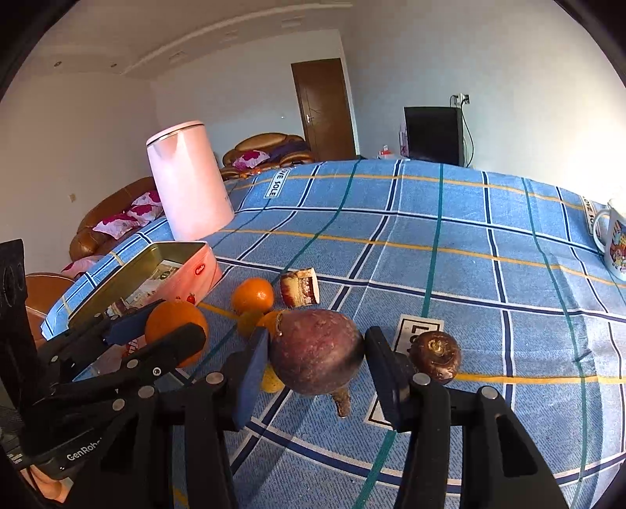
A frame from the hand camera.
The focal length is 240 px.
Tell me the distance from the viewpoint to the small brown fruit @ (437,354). ~132mm
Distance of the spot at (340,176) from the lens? ~407mm
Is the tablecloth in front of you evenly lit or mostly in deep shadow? Fairly evenly lit
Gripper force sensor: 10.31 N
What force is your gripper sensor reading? 10.31 N
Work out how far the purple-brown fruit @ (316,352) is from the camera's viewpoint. ~101mm
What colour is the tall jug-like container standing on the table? Pale pink
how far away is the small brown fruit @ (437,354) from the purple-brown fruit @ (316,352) ~85mm
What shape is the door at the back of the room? Rectangular
